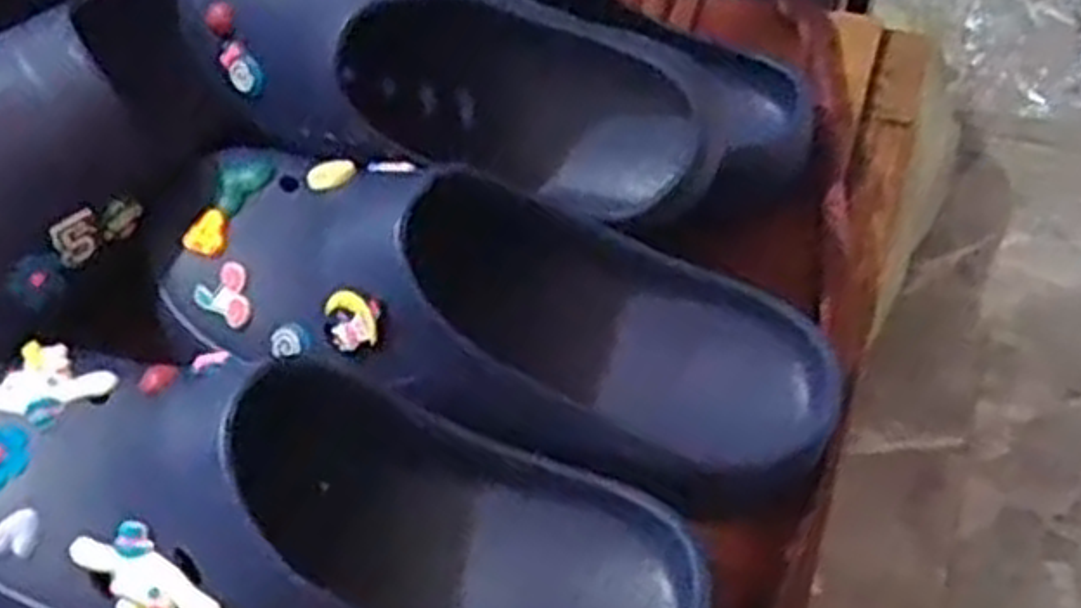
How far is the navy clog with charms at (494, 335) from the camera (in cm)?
48.7
